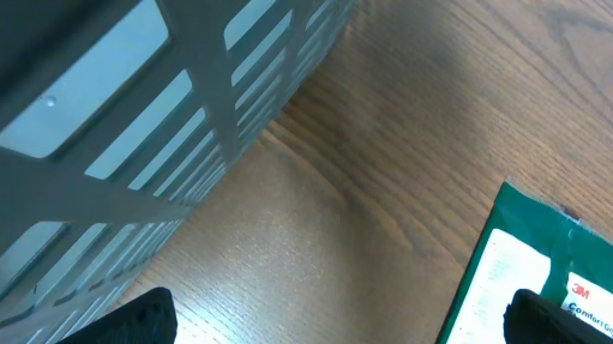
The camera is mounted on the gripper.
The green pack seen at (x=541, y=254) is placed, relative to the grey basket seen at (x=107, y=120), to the right in this shot.
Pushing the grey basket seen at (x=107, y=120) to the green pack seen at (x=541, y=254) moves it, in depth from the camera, farther
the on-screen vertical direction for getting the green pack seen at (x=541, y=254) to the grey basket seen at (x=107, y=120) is up
